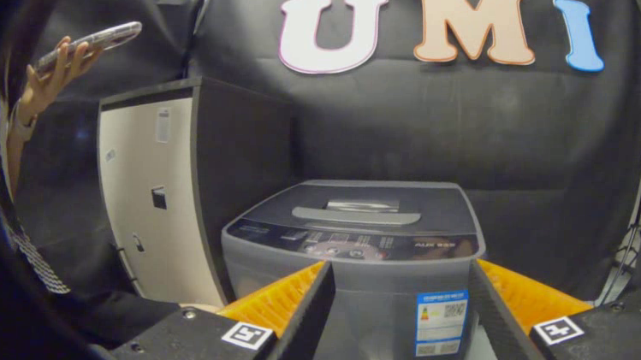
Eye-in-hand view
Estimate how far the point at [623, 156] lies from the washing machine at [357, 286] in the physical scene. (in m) 0.858 m.
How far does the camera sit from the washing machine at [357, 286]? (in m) 0.308 m.
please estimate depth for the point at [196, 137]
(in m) 0.346 m.
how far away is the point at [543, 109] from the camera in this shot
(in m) 0.513 m.
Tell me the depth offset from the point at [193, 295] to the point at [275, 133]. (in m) 0.174 m.
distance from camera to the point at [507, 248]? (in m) 0.601 m.
